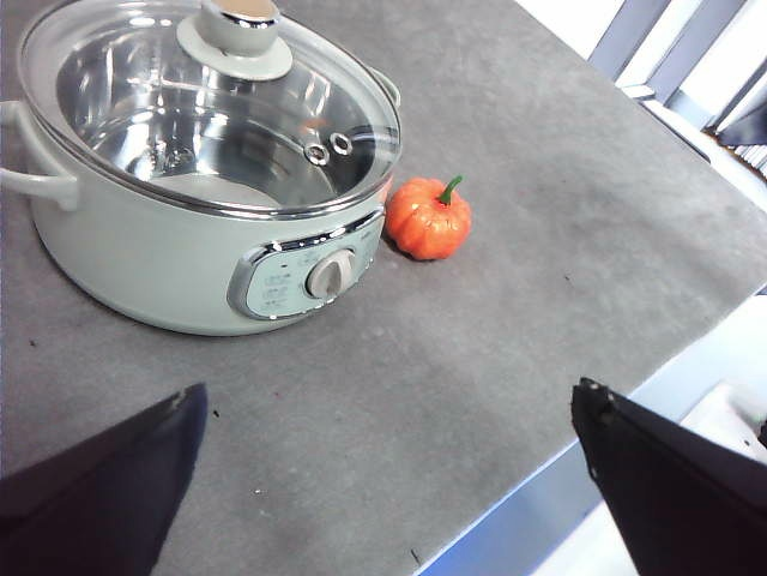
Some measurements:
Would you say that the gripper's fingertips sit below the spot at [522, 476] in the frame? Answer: no
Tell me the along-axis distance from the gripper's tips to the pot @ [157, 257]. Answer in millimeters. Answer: 195
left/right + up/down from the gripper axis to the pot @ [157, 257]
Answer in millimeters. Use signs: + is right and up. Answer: [-139, -24]
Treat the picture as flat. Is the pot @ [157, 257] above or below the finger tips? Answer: above
